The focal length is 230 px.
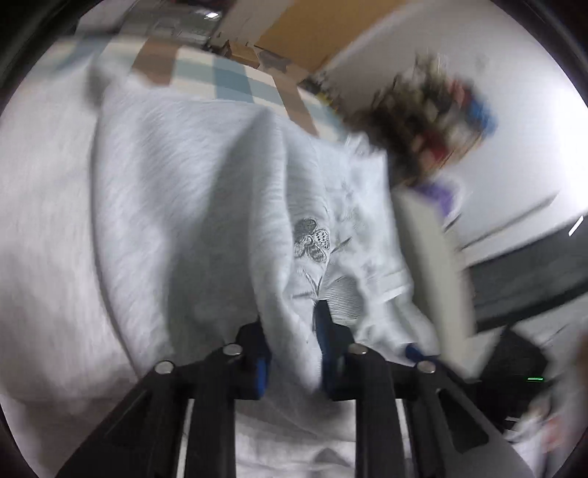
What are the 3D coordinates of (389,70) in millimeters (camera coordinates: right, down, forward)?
(756, -1400, 1231)

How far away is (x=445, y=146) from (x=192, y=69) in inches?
45.77

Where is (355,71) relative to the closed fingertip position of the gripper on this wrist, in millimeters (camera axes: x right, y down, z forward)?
(538, -1566, 1320)

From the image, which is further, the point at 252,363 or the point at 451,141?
the point at 451,141

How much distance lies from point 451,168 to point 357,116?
712 millimetres

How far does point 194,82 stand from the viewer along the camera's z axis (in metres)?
0.23

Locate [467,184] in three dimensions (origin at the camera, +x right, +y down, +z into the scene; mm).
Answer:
(1023, -377, 992)

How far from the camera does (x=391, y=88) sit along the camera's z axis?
106.2 cm

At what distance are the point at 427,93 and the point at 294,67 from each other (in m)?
1.23

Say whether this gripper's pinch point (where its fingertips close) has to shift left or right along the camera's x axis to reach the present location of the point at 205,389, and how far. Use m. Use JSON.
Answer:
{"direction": "left", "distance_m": 0.027}

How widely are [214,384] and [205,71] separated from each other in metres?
0.40

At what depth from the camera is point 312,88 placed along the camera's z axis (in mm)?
1318

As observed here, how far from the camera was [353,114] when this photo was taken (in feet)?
4.29

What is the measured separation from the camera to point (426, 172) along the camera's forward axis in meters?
1.02

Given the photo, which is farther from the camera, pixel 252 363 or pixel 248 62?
pixel 248 62

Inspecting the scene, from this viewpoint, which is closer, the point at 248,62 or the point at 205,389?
the point at 205,389

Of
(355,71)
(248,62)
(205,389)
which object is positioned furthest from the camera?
(355,71)

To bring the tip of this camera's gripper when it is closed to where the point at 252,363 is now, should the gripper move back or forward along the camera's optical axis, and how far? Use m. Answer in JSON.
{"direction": "back", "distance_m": 0.058}

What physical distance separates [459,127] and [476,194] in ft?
1.32

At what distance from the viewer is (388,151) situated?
47.00 inches

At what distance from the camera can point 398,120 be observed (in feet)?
3.52

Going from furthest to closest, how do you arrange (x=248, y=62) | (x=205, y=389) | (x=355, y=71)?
1. (x=355, y=71)
2. (x=248, y=62)
3. (x=205, y=389)

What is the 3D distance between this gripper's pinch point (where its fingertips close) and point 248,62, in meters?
1.23

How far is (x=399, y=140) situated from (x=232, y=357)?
1.35m

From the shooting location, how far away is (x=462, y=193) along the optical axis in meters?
1.02

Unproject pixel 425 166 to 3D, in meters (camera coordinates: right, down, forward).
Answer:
(0.713, -0.446, 1.009)

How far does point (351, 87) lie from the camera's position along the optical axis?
151.0 centimetres
